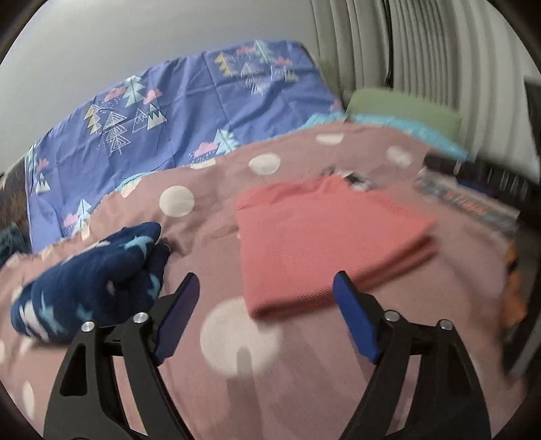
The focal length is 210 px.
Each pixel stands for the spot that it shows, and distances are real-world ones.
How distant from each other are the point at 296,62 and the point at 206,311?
1.072m

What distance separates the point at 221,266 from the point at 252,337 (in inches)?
3.99

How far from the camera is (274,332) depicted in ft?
0.449

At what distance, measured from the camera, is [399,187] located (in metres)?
0.345

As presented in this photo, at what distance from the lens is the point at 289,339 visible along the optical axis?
130mm

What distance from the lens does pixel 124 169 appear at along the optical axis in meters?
0.617

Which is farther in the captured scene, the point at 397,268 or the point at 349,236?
the point at 349,236

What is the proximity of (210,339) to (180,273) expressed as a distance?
113 mm

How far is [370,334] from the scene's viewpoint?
0.212 ft

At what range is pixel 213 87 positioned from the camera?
0.703 metres

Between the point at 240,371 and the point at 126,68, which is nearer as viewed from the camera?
the point at 240,371

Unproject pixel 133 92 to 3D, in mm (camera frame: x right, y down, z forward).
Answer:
(-524, -496, 582)

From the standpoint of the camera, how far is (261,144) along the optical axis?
1.719 ft

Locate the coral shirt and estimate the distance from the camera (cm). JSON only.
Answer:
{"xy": [325, 237], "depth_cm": 19.8}

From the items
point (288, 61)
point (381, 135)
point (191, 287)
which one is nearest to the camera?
point (191, 287)

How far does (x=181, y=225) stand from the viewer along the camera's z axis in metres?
0.344

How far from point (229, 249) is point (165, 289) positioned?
0.095m

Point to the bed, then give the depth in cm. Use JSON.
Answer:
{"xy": [271, 389], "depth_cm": 10.3}

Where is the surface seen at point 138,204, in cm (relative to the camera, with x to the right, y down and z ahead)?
(-26.3, -3.0, 37.3)
